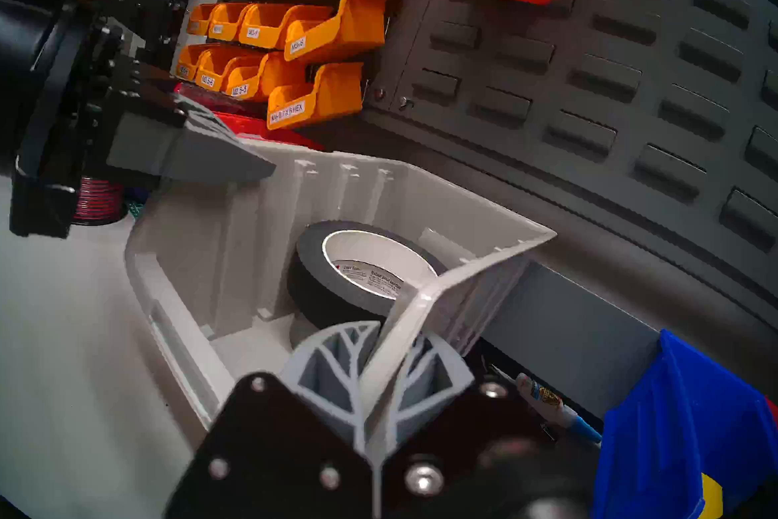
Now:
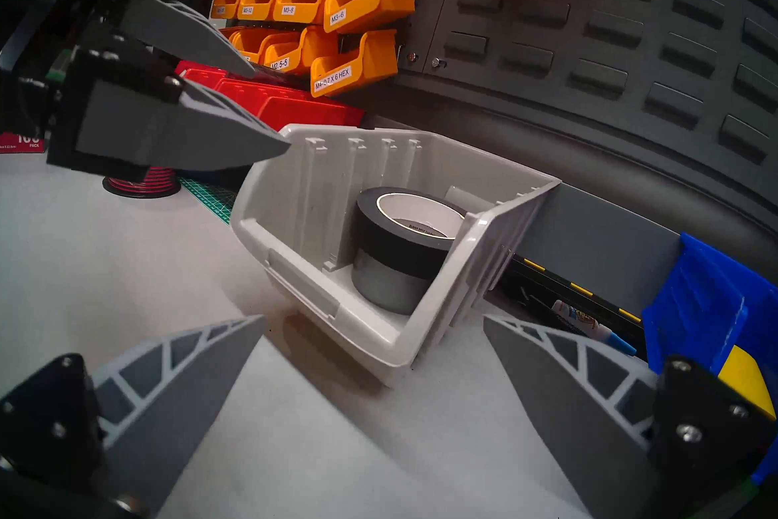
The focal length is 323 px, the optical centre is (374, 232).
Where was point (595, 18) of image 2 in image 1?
[583, 62]
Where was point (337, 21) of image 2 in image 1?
[297, 49]
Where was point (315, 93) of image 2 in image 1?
[270, 125]
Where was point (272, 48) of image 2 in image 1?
[238, 71]
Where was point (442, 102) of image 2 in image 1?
[407, 146]
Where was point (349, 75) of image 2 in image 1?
[303, 110]
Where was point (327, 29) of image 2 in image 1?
[287, 57]
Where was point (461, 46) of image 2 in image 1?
[431, 86]
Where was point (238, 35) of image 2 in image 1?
[208, 53]
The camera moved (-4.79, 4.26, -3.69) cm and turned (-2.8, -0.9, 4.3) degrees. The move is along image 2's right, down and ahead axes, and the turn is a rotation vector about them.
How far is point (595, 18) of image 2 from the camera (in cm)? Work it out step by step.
In image 1: (583, 62)
Lens distortion: too large to triangulate
Depth ≈ 26.3 cm
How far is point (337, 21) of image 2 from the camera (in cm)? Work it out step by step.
In image 1: (297, 49)
Lens distortion: too large to triangulate
Depth ≈ 35.2 cm
